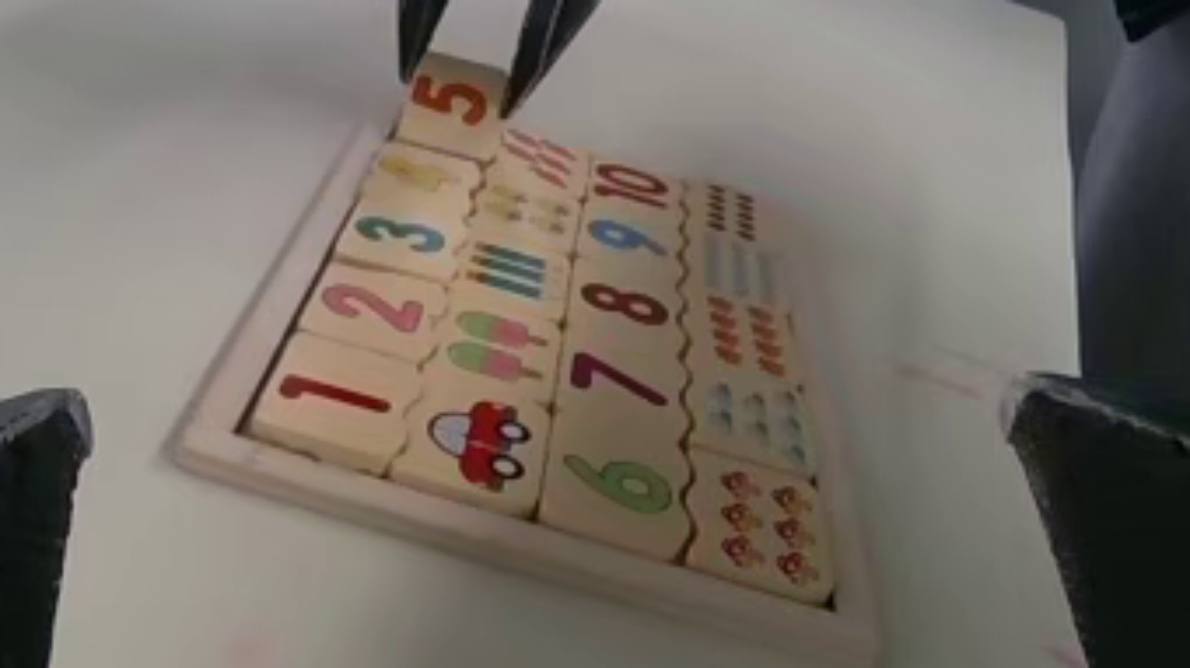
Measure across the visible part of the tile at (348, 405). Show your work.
Physical span ≈ 2.7 cm
Edges: (269, 379), (408, 426)
Span in the image = √((408 − 269)² + (426 − 379)²) = 147 px
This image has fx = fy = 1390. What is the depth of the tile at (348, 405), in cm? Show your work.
Depth = focal length × physical span ÷ span in the image = 1390 × 2.7 ÷ 147 = 25.5 cm
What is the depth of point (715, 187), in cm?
40.6
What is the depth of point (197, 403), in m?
0.25
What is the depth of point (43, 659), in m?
0.09
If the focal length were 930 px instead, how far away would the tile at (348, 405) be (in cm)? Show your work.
Depth = focal length × physical span ÷ span in the image = 930 × 2.7 ÷ 147 = 17.1 cm
